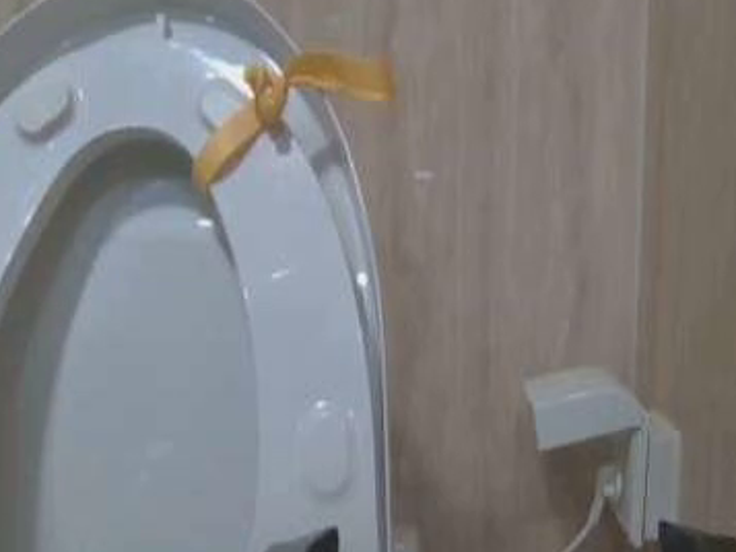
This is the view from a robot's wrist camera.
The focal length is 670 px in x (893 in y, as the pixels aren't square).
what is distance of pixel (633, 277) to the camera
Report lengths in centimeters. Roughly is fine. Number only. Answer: 73
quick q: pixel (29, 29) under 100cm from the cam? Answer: yes
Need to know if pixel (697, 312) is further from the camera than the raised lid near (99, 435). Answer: yes
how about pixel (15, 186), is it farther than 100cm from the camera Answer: no
